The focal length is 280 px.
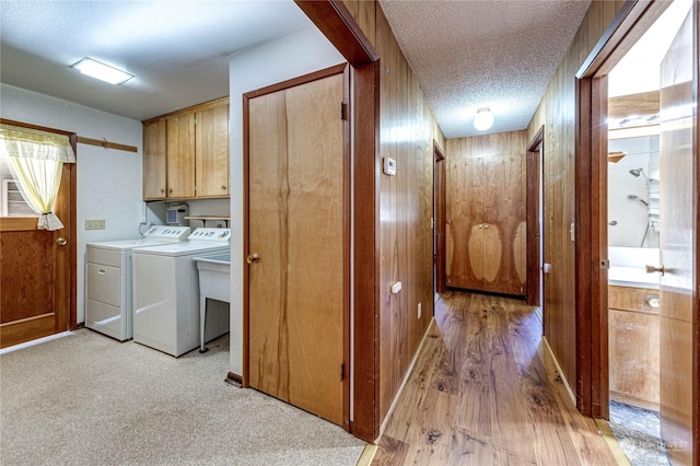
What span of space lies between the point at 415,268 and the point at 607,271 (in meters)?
1.15

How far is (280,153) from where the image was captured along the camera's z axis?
171cm

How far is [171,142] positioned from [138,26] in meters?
1.58

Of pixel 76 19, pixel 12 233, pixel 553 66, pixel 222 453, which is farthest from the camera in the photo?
pixel 12 233

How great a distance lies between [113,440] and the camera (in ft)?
4.81

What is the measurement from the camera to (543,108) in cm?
263

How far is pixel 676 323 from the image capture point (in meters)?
1.15

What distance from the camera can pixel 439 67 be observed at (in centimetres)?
211

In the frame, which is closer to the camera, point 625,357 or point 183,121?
point 625,357

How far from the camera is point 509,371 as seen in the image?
2.10m

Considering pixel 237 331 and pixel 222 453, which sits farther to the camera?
pixel 237 331

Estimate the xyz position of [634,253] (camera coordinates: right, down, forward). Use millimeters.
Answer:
(2122, 151, 2107)

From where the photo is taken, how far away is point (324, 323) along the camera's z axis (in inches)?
62.5

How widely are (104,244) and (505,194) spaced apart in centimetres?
474

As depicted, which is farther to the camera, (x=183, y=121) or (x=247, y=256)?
(x=183, y=121)

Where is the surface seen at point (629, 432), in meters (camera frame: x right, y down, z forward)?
(1.47, 1.05, 1.49)

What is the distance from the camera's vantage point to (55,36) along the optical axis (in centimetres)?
181

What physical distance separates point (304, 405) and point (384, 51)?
81.0 inches

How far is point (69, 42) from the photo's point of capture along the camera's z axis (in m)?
1.88

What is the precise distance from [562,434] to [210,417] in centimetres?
192

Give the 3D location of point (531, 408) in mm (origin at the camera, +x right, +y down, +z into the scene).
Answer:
(1086, 1054, 1698)

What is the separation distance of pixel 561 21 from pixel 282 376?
264 centimetres

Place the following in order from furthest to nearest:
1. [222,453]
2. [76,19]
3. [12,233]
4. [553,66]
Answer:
1. [12,233]
2. [553,66]
3. [76,19]
4. [222,453]
